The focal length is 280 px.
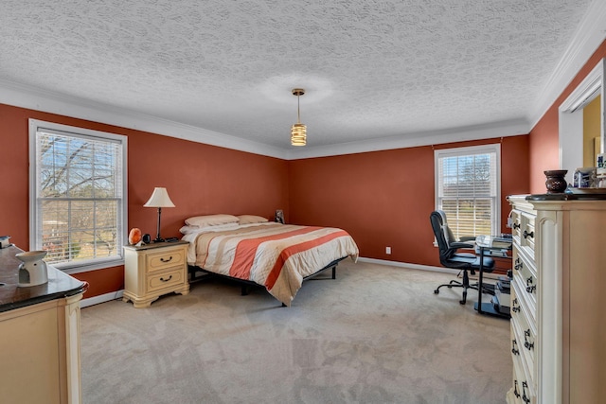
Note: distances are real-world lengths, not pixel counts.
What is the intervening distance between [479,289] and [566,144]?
65.2 inches

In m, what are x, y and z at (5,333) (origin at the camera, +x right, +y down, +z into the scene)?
(-1.14, 0.50, 1.07)

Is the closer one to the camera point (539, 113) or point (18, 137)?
point (18, 137)

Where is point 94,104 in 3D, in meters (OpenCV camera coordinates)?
(-2.54, -1.19, 3.42)

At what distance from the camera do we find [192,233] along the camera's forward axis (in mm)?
4219

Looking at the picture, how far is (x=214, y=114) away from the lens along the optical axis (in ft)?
12.9

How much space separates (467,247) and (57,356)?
3.68m

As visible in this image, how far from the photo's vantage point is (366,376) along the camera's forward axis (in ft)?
6.71

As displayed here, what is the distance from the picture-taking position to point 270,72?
8.45 ft

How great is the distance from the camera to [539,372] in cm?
112

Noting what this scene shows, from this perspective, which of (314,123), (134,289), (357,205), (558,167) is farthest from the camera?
(357,205)

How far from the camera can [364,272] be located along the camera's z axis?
4797mm

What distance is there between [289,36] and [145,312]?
3.20 metres

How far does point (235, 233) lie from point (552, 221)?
12.1 ft

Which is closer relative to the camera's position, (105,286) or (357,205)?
(105,286)

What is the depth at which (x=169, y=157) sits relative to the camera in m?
4.29

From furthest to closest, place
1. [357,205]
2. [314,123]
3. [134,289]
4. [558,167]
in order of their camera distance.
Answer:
[357,205] → [314,123] → [134,289] → [558,167]

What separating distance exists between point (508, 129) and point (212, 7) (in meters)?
4.51

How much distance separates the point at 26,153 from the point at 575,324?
14.7ft

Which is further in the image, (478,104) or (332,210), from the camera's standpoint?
(332,210)

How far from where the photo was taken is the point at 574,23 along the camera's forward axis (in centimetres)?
185

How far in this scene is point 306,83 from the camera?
2828 mm

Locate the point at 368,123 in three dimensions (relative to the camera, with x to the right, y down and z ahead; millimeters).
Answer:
(1018, -1216, 4348)
